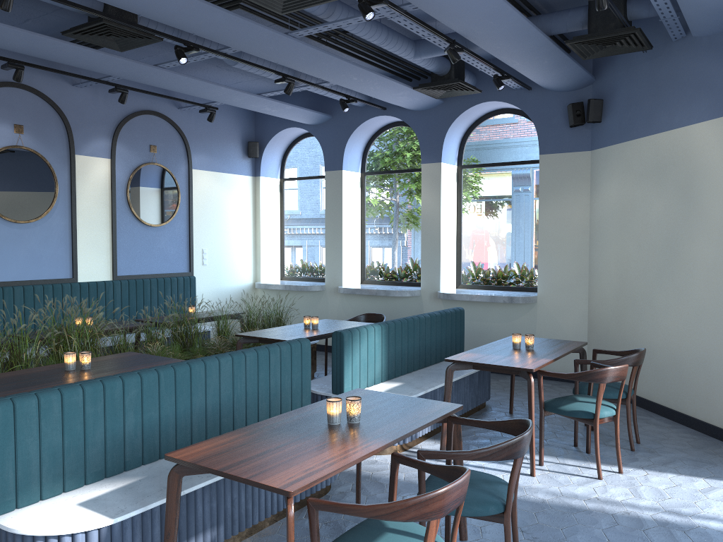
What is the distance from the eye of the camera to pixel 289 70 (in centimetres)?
732

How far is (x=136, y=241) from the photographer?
822cm

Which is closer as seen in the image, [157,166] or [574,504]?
[574,504]

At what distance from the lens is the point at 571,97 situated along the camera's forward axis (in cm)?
721

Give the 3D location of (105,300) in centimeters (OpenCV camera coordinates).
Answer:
(-318, 36, 779)

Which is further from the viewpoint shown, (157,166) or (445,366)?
(157,166)

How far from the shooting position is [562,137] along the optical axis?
23.9 ft

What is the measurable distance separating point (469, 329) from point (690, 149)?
3.45 m

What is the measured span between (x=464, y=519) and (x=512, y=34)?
3.91 metres

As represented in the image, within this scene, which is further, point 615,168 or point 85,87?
point 85,87

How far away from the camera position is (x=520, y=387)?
23.3ft

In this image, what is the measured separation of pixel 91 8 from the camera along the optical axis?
5288 millimetres

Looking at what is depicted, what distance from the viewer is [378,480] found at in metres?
4.32

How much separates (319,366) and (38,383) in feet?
15.1

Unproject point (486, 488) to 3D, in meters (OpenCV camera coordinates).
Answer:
(0.59, 1.03, 2.96)

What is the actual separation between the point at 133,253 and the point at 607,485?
6322mm

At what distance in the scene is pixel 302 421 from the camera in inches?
122

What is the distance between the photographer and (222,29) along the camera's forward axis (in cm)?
515

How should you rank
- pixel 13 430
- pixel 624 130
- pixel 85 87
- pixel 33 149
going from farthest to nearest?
1. pixel 85 87
2. pixel 33 149
3. pixel 624 130
4. pixel 13 430

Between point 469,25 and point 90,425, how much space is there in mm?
4013

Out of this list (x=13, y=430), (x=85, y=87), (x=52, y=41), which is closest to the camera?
(x=13, y=430)

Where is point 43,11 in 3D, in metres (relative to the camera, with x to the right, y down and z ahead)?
(-3.13, -2.55, 6.15)

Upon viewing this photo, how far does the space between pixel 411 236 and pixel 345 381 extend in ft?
14.7
